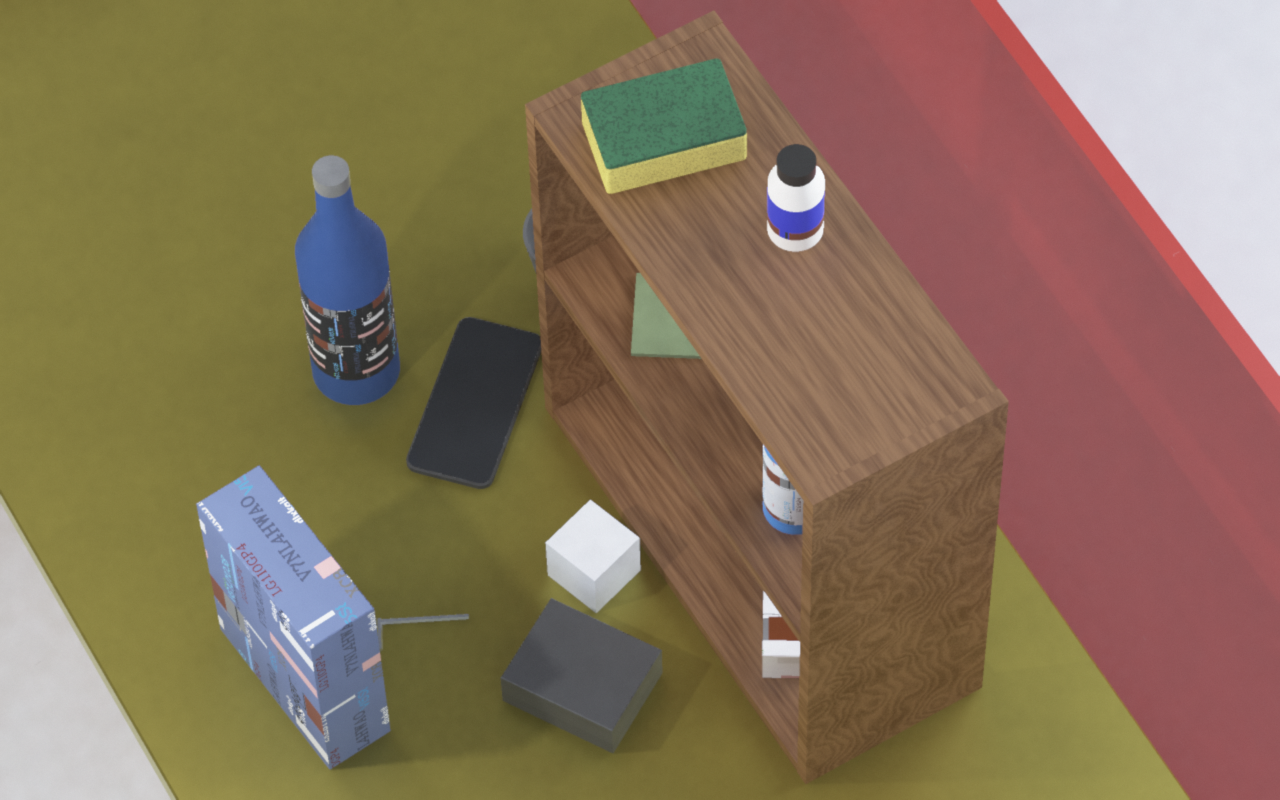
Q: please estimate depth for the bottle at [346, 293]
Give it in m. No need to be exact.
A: roughly 3.9m
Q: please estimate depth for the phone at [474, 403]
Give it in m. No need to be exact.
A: roughly 4.1m
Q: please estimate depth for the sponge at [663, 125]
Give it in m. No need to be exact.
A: roughly 3.6m
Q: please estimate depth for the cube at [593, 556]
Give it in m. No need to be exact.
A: roughly 3.9m
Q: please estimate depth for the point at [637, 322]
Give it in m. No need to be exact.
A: roughly 3.8m
